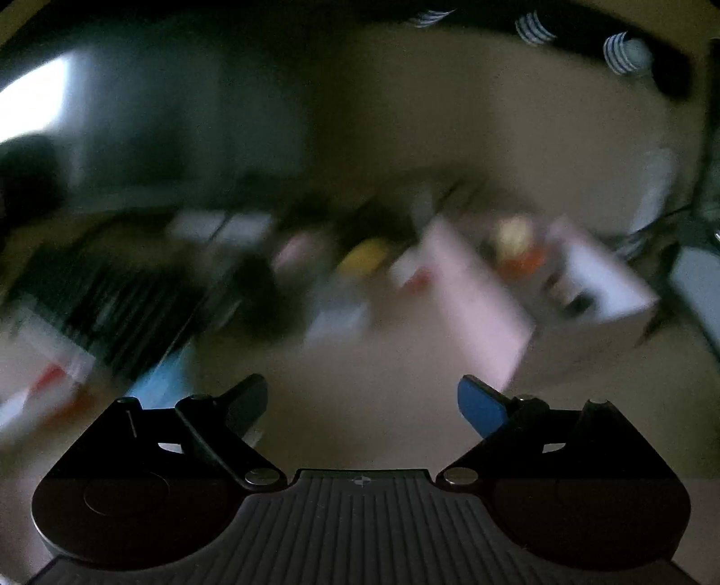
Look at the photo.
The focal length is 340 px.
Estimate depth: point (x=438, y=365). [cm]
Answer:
28.2 cm, roughly.
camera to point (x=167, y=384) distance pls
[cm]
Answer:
20.4 cm.
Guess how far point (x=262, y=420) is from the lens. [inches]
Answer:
Its depth is about 9.3 in.
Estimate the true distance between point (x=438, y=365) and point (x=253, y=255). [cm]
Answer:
They're about 19.6 cm apart.
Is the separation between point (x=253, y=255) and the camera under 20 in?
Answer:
Yes.
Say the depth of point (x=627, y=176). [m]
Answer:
About 0.355 m.
